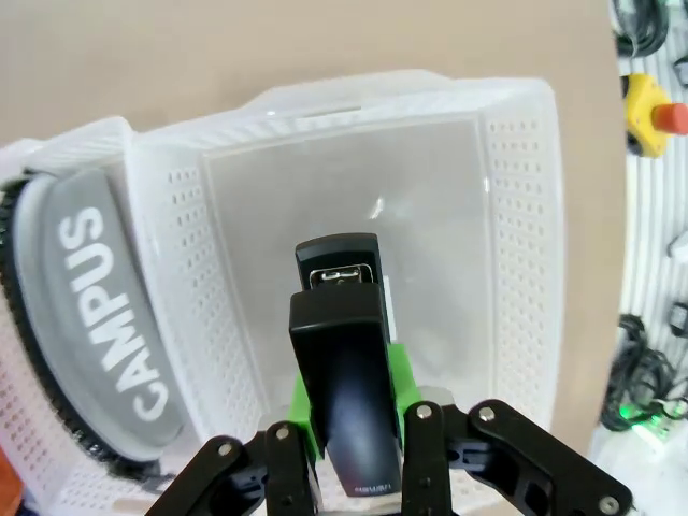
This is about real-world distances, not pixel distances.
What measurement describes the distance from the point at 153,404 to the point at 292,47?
0.264m

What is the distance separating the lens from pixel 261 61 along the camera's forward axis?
8.97 inches

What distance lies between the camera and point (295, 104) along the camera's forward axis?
17.5 cm

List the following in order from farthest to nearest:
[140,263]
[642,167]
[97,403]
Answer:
1. [642,167]
2. [140,263]
3. [97,403]

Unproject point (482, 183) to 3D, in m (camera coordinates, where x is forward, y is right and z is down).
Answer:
(0.259, 0.102, -0.059)

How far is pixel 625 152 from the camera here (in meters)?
0.271

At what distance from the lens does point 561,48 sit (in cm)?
24.6

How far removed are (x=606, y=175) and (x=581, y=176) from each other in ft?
0.104

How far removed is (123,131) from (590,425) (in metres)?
0.504

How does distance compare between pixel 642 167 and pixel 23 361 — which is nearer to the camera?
pixel 23 361

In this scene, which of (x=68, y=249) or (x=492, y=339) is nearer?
(x=68, y=249)

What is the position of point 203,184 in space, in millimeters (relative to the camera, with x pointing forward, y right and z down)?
(239, -86, -53)

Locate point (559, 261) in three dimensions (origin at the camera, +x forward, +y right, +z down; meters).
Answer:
(0.195, 0.125, -0.003)

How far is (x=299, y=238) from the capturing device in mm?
256

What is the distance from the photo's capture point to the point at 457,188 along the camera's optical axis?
0.852 ft

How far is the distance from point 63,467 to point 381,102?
1.320ft

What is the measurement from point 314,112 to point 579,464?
0.614 ft

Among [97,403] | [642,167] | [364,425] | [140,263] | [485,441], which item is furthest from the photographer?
[642,167]

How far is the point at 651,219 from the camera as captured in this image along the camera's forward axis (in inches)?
17.55

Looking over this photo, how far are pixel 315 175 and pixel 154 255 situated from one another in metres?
0.115

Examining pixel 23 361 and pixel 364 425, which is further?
pixel 23 361

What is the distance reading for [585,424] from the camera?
351 millimetres

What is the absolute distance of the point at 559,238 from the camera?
0.631ft
